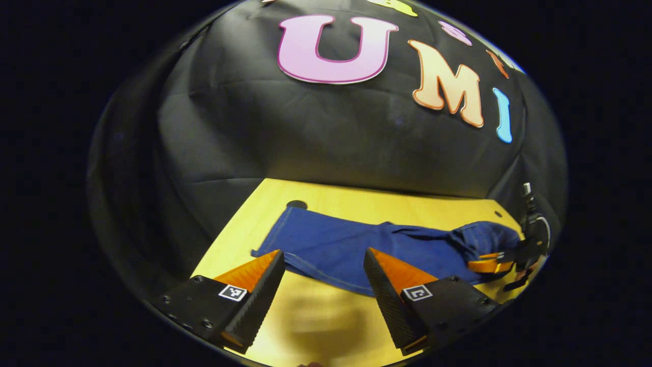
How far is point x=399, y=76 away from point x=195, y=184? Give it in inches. 29.8 inches
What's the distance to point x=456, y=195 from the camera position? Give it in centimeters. 50.9 centimeters
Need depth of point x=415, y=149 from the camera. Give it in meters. 0.414 meters
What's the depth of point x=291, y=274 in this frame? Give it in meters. 0.229 meters
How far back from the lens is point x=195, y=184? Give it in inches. 18.1 inches
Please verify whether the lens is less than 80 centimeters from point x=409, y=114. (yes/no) yes
